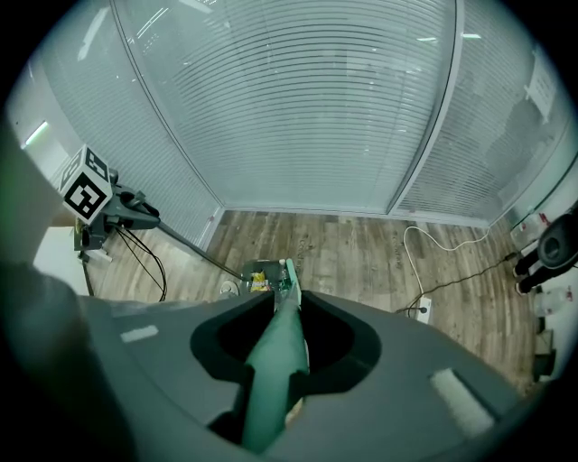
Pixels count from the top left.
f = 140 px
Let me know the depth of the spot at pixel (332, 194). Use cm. Depth: 78.7 centimetres.
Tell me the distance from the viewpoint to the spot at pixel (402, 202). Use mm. About 683 millimetres from the camera.
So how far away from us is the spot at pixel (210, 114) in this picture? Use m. About 0.457 metres.
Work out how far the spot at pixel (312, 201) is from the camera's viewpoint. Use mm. Roughly 875 millimetres.
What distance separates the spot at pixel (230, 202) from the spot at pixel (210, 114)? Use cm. About 65.9 centimetres.
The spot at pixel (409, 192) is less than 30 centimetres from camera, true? No
